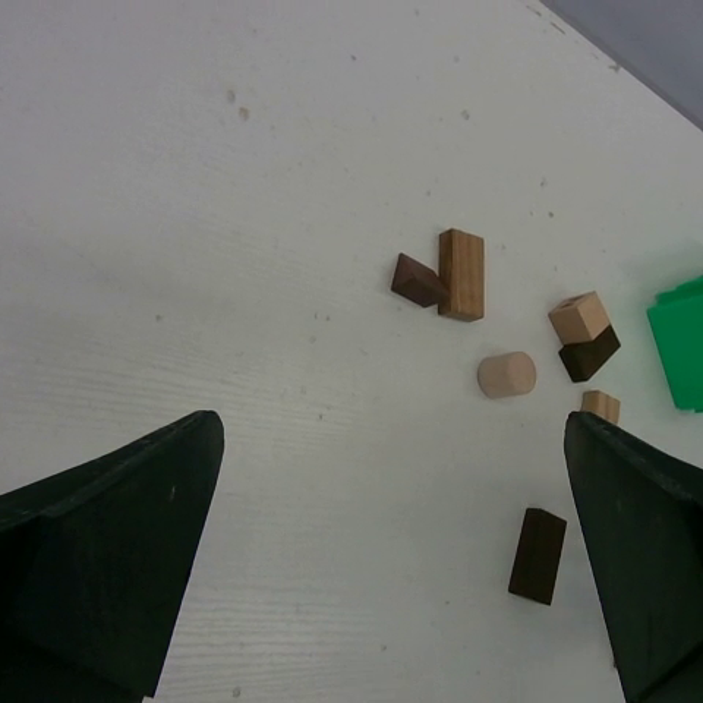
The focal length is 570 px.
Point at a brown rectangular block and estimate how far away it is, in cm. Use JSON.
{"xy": [460, 248], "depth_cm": 39.0}
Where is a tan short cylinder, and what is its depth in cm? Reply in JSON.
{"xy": [508, 374], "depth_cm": 38.0}
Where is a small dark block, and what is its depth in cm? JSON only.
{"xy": [415, 281], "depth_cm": 36.0}
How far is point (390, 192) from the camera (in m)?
0.381
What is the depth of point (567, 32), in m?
0.538
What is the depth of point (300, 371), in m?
0.323
